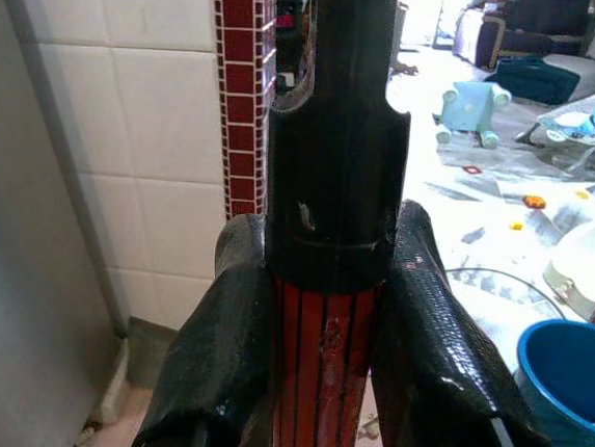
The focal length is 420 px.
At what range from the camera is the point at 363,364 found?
8.1 centimetres

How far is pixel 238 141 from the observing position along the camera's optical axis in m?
0.734

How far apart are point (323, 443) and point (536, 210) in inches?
73.62

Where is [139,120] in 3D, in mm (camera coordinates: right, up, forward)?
(-279, 183, 743)

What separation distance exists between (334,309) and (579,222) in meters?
1.885

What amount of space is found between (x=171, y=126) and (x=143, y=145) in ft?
0.240

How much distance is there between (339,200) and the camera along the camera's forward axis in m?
0.063

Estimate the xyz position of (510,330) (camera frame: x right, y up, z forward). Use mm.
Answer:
(584, -293, 1171)

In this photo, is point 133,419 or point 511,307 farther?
point 511,307

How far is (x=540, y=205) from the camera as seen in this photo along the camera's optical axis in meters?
1.725

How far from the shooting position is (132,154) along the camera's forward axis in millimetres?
786

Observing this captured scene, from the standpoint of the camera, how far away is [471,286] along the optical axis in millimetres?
1319

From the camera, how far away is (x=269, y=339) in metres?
0.064

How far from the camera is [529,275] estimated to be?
1.362 meters

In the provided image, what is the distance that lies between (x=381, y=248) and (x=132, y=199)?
851 millimetres

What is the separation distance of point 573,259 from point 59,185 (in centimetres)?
139.3

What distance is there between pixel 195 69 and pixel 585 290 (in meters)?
1.192

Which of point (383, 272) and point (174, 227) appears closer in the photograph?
point (383, 272)

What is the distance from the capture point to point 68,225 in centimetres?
74.8

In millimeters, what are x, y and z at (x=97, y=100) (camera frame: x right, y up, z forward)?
(-351, 215, 734)

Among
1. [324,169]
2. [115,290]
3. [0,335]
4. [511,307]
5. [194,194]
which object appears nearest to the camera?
[324,169]

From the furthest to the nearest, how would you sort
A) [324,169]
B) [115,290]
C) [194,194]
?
1. [115,290]
2. [194,194]
3. [324,169]
